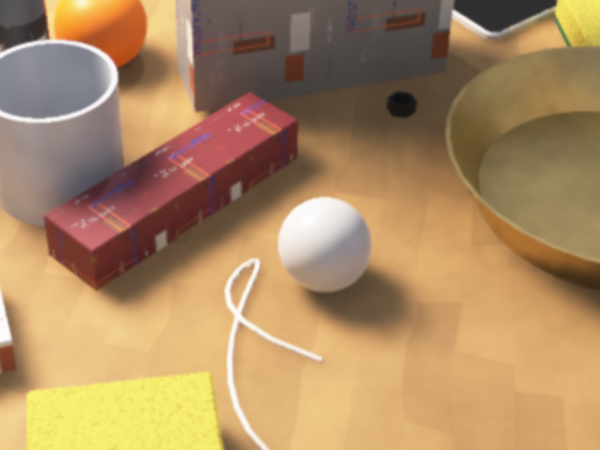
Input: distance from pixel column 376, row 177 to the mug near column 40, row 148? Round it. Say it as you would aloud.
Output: twenty-four centimetres
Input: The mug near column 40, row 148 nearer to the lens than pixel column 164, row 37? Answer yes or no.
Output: yes
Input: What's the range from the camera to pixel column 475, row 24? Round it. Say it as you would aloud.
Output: one hundred one centimetres
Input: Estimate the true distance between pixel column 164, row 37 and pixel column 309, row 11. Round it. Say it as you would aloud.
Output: sixteen centimetres
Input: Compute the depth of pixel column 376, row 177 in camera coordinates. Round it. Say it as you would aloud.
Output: eighty-eight centimetres
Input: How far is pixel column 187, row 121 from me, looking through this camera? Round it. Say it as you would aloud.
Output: ninety-two centimetres
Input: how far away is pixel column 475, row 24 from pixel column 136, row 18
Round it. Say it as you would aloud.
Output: twenty-eight centimetres
